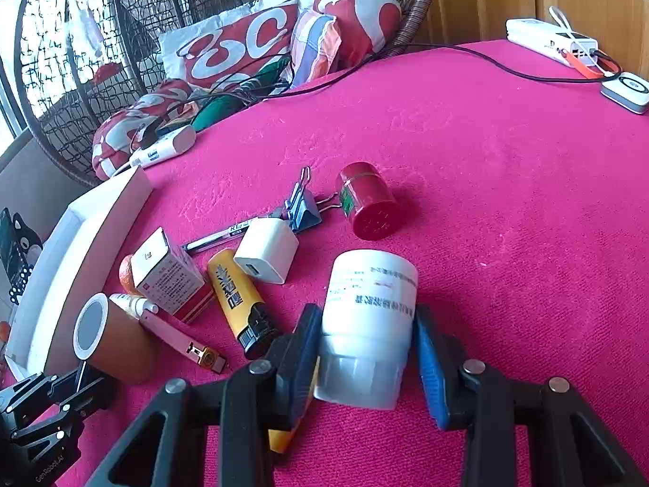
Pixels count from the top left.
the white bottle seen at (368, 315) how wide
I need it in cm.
3.3 centimetres

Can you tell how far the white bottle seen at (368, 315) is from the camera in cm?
9.9 centimetres

